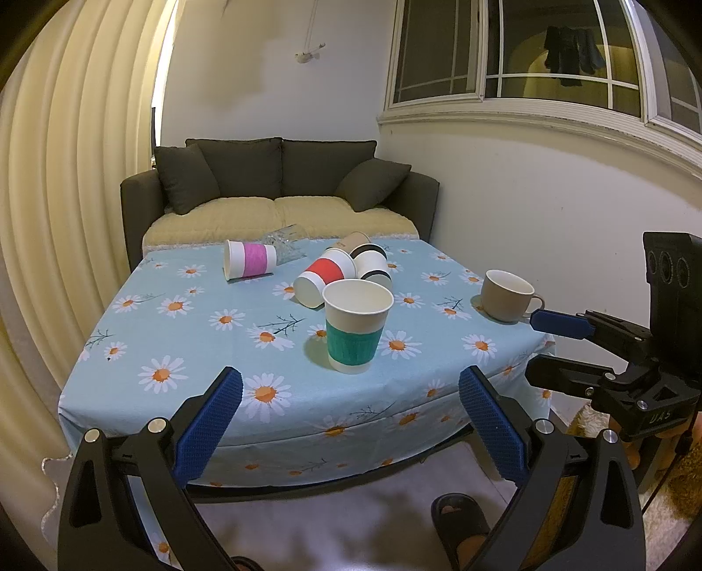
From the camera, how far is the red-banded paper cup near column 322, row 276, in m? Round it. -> It's about 0.40 m away.
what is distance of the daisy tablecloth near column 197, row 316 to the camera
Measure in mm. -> 358 mm or so.
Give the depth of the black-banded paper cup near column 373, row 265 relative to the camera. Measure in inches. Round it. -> It's 18 in away.
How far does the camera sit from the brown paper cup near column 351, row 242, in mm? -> Approximately 541 mm.
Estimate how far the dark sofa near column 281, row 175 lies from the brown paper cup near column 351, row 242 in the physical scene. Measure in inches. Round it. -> About 41 in apart.
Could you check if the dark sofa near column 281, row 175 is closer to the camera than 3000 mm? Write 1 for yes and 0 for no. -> 1
